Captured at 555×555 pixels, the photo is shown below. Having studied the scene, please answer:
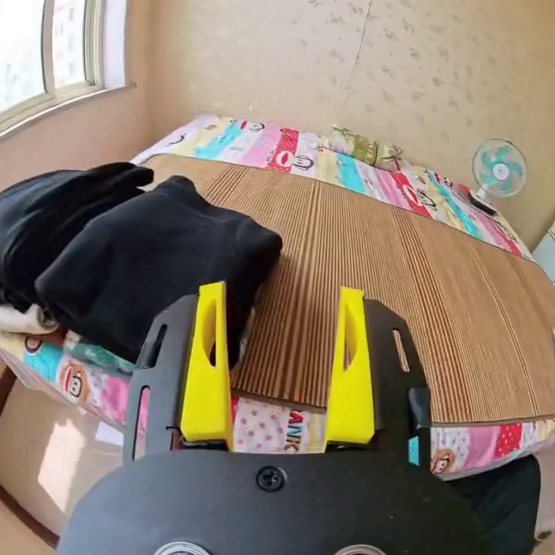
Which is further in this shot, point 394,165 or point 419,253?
point 394,165

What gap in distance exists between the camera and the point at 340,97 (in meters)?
1.445

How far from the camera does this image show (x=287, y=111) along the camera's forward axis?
5.216ft

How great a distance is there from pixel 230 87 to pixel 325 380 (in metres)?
2.006

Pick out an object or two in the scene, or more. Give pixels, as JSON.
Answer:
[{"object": "black long sleeve", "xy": [150, 256]}, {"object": "bed", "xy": [399, 282]}, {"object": "white garment", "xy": [9, 318]}]

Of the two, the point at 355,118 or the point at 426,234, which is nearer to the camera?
the point at 426,234

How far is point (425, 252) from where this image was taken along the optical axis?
849mm

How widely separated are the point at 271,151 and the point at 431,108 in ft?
4.175

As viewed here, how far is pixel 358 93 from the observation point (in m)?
1.393

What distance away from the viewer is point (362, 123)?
61.07 inches

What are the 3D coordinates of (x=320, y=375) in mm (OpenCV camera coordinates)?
(90, 205, 480)

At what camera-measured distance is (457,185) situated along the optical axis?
1593 mm

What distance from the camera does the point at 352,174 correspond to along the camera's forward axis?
1294 millimetres

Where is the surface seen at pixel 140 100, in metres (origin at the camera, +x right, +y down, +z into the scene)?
(-1.082, -1.404, 1.444)

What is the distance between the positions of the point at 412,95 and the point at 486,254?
124.1cm

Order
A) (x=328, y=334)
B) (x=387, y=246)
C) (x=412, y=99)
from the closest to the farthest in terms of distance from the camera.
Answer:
(x=328, y=334) → (x=387, y=246) → (x=412, y=99)

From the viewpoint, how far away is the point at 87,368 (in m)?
0.377

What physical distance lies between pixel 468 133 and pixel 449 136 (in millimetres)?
180
